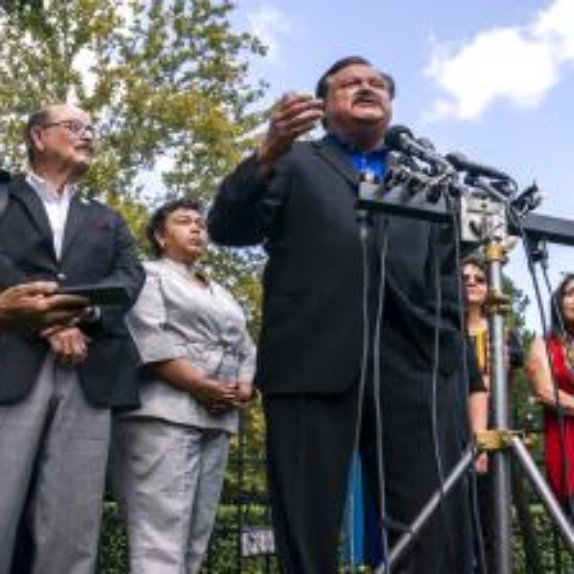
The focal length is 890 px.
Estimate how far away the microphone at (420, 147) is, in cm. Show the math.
Edge pixels: (385, 139), (448, 165)
True span parallel to the image plane ≈ 18.7 cm
Span in the image = √((448 − 385)² + (165 − 139)²) = 68 px
Distance from the camera = focal length × true span / span in the image = 890 × 18.7 / 68 = 244.8 cm
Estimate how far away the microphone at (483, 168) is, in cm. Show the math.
Edge pixels: (447, 154), (513, 181)
True span parallel to the image plane ≈ 19.1 cm
Span in the image = √((513 − 447)² + (181 − 154)²) = 71 px
Distance from the camera = focal length × true span / span in the image = 890 × 19.1 / 71 = 239.4 cm
